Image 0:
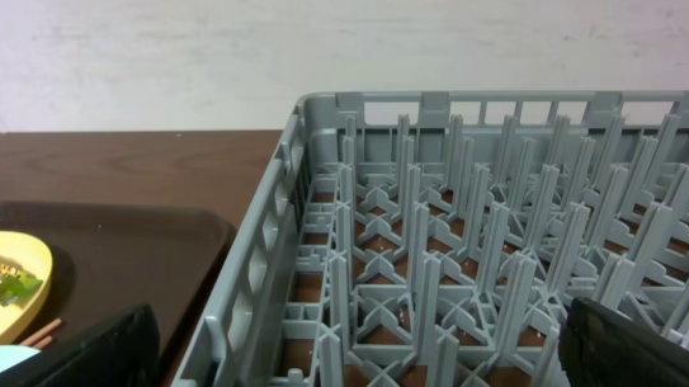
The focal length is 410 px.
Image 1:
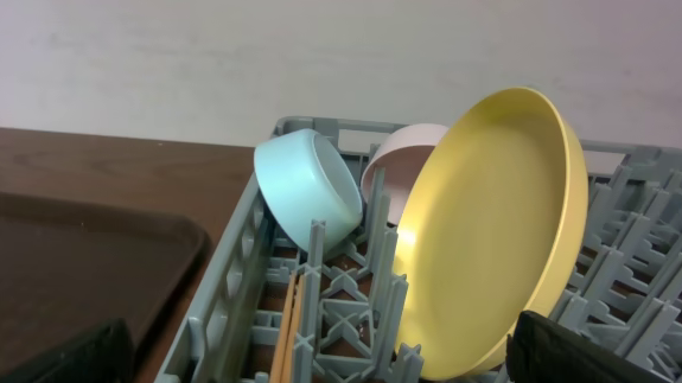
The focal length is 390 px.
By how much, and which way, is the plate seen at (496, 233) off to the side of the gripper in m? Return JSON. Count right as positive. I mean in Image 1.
{"right_m": 0.111}
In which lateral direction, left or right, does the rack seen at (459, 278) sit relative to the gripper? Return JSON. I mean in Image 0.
{"result": "right"}
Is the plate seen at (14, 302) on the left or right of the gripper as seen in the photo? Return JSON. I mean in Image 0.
{"result": "left"}
